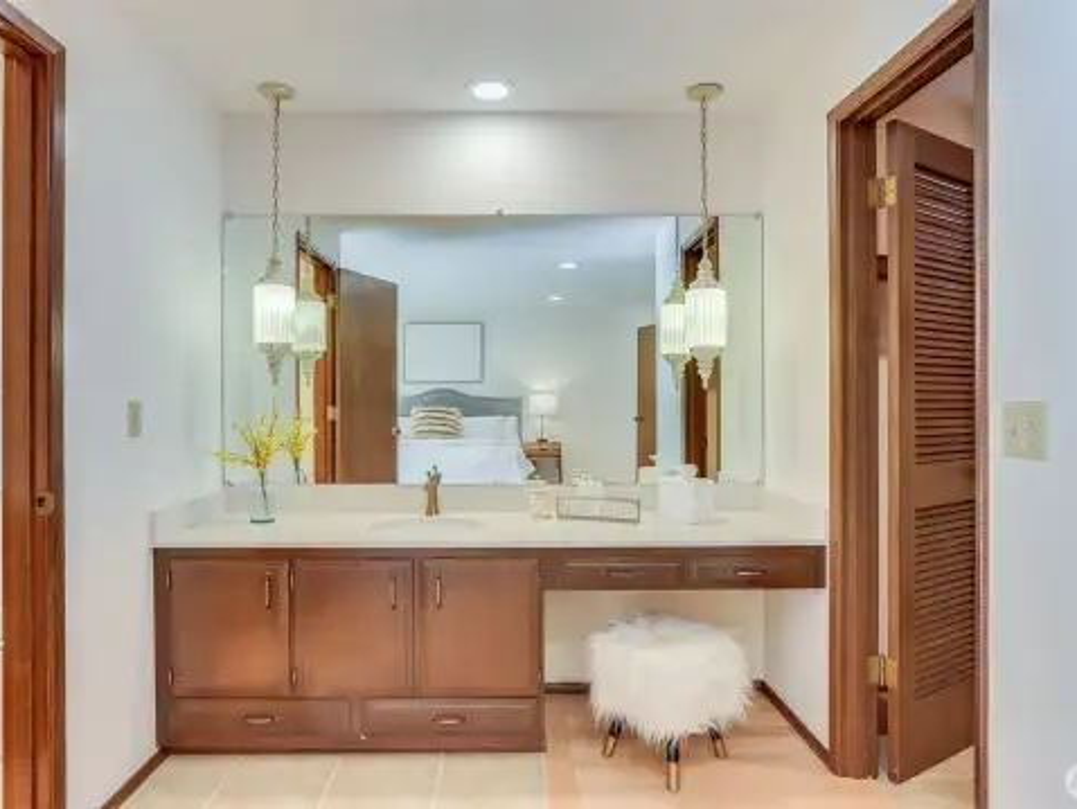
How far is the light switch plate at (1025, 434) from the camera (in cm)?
154.7
